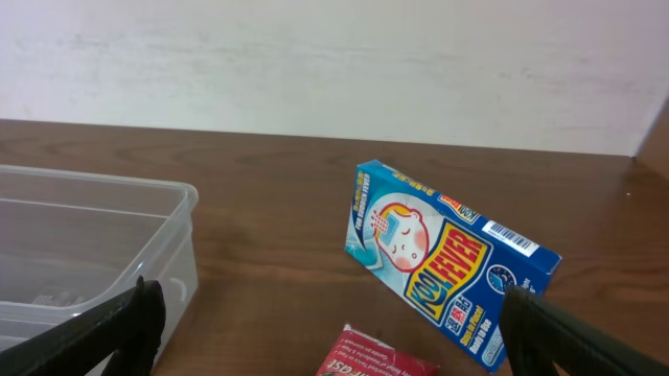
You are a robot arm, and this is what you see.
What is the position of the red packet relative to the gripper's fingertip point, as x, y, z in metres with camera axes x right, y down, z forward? 0.032, 0.076, 0.121
